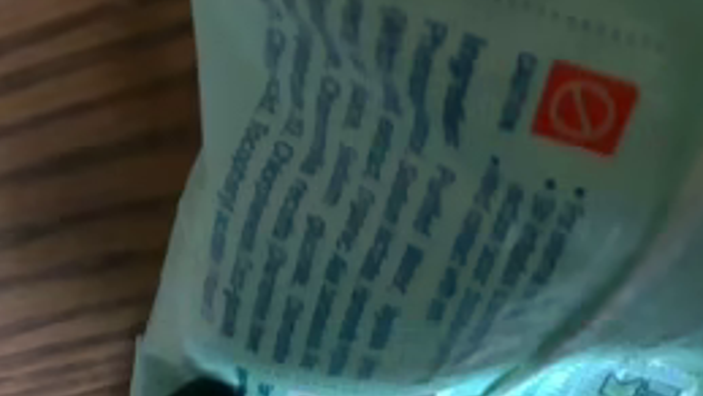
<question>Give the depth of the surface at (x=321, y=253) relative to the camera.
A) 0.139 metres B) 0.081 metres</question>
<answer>B</answer>
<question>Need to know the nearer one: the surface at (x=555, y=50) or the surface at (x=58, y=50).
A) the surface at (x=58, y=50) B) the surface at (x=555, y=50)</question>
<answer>B</answer>
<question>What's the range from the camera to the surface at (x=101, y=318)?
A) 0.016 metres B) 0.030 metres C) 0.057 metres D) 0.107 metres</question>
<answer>D</answer>
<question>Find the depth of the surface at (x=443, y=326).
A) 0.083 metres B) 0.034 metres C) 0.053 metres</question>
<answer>A</answer>
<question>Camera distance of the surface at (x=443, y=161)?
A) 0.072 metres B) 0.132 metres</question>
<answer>A</answer>
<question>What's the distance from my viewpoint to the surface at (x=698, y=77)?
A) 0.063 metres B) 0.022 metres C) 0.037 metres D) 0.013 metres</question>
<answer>A</answer>
